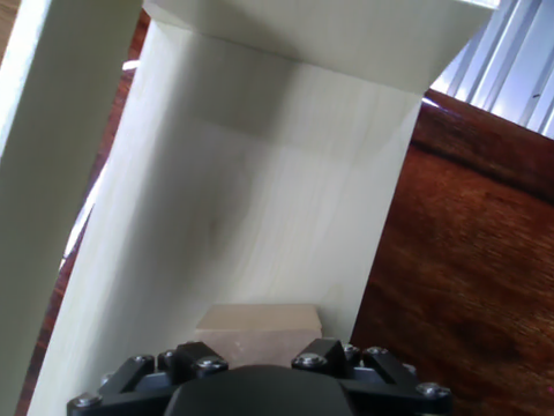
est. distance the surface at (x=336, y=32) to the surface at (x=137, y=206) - 15.0 cm
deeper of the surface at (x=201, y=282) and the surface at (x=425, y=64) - The surface at (x=201, y=282)
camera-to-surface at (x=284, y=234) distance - 30.3 cm
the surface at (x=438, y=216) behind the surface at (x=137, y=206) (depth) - 24.5 cm
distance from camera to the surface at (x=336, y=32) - 24.8 cm
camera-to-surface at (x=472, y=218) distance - 55.1 cm
